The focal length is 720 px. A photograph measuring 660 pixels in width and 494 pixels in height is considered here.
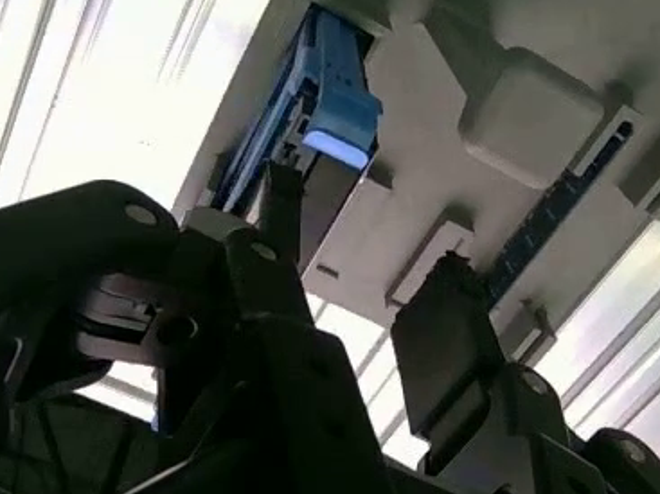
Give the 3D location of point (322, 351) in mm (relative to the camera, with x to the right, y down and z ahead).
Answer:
(-1, 13, 91)

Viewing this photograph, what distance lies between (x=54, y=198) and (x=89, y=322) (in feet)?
0.059

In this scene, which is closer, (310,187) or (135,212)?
(135,212)

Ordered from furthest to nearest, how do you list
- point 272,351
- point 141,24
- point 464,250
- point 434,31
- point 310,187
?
point 464,250, point 141,24, point 434,31, point 310,187, point 272,351

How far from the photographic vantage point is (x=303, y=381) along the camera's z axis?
0.084m

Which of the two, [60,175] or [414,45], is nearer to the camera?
[414,45]

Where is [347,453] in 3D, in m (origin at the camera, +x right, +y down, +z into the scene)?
(0.002, 0.022, 0.076)

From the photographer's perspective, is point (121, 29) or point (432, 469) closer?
point (432, 469)

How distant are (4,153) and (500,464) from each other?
318 mm

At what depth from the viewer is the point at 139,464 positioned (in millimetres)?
1417

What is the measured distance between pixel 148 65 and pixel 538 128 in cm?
20.3

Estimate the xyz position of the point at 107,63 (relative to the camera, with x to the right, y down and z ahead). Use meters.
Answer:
(-0.102, -0.084, 0.330)

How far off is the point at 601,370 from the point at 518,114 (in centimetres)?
26.8

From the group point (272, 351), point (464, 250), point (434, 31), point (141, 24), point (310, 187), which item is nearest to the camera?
point (272, 351)

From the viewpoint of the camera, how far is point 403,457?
44.0 centimetres

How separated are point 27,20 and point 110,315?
26.6cm

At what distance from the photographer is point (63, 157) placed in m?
0.351

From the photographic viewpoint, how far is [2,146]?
34.9 centimetres

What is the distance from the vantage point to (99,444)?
1.389 m

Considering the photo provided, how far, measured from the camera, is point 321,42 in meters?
0.234

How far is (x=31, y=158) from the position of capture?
1.153 feet

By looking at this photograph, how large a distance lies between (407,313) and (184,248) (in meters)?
0.063

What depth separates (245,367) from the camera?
9.0 cm
